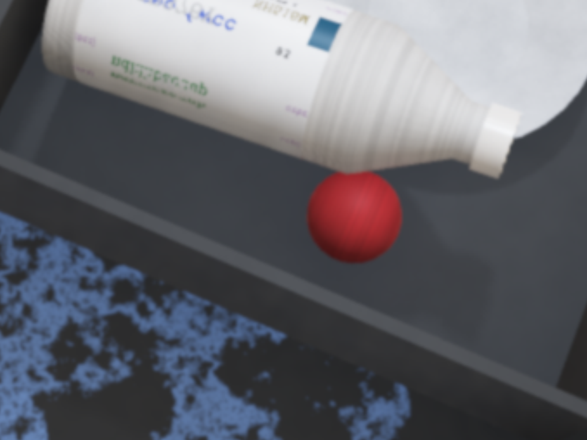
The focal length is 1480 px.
Along the viewing direction, how far away is the bottle at 260,61? Reply in plain English.
It's roughly 629 mm from the lens.
How far into the scene is point 270,252, counting from the camera? Reply in plain English.
Its depth is about 689 mm.
From the camera's point of view, is point 515,390 or point 558,177 farther away? Reply in plain English.
My answer is point 558,177.
